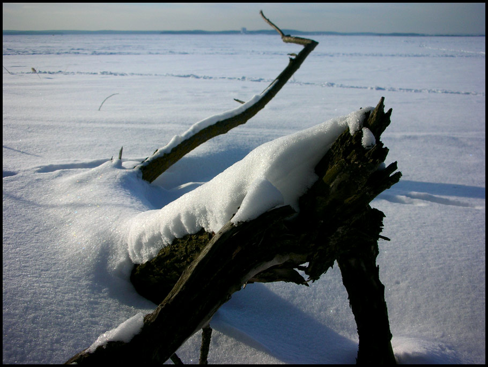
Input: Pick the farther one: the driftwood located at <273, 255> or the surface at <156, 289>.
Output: Farther: the surface at <156, 289>
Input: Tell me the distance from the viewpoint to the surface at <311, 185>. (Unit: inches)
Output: 34.1 inches or so.
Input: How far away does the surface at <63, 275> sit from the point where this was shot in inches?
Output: Close to 44.5 inches.
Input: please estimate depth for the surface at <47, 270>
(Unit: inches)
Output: Approximately 45.0 inches.
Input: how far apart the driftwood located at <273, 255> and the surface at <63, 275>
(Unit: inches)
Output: That's roughly 27.4 inches.
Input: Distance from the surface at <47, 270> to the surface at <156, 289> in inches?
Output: Approximately 13.6 inches.
